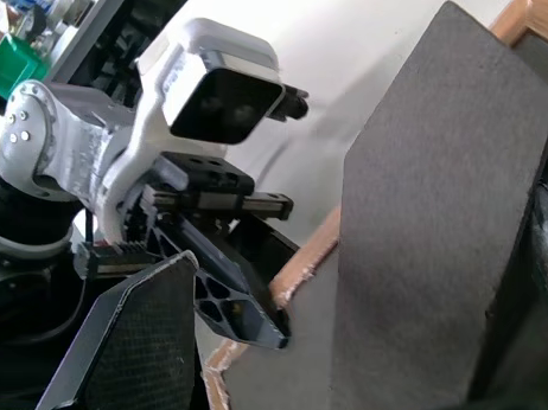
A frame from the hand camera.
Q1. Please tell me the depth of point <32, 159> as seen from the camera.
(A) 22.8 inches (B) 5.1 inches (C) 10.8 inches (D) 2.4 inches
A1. (C)

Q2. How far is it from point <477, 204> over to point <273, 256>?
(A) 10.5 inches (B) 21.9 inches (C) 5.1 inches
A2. (C)

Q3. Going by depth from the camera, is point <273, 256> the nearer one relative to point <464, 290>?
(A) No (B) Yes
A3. (A)

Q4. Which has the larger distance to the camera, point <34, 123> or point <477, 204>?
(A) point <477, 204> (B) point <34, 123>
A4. (B)

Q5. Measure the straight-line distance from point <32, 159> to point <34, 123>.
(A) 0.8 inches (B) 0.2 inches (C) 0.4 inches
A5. (A)

